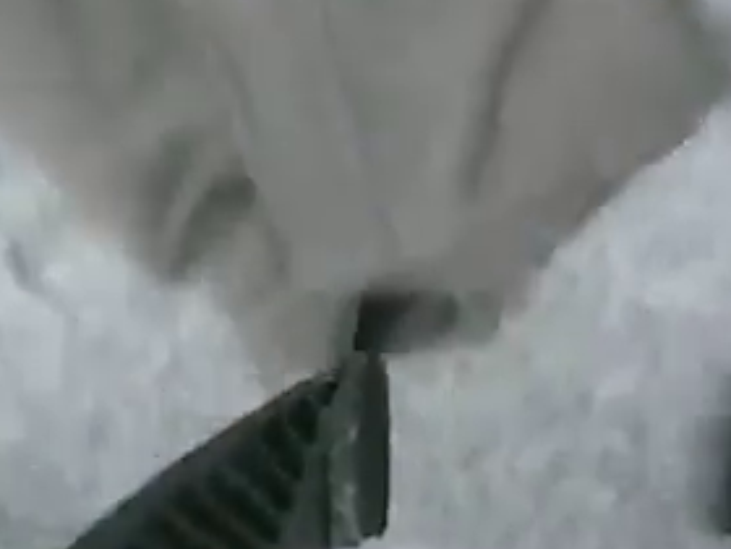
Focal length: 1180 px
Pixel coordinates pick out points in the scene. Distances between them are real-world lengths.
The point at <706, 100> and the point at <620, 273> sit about 0.041 m from each other.
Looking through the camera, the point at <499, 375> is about 0.259 m away.
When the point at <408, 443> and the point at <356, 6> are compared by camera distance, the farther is the point at <408, 443>.
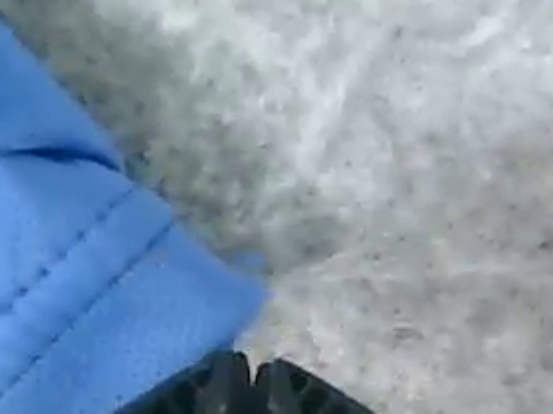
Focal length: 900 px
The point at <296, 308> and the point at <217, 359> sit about 0.032 m from each other.
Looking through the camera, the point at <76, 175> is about 0.125 m away.
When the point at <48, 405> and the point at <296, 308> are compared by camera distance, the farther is the point at <296, 308>.
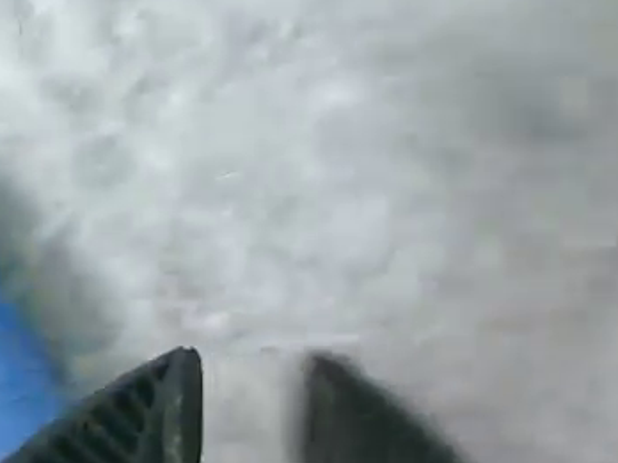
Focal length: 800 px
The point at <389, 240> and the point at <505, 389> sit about 0.057 m from each other.
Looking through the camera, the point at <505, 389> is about 0.231 m away.
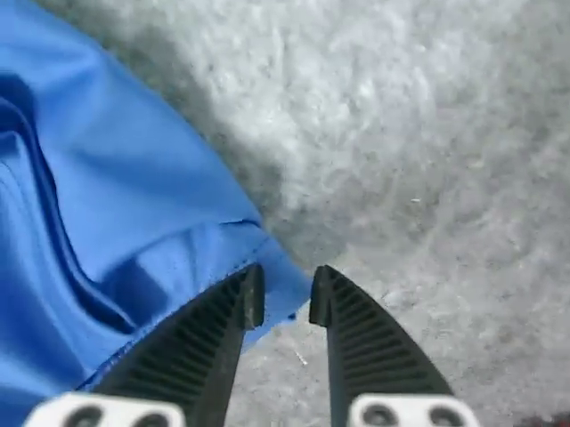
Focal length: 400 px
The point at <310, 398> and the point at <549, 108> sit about 0.151 m from each other.
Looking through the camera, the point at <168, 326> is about 0.097 m away.
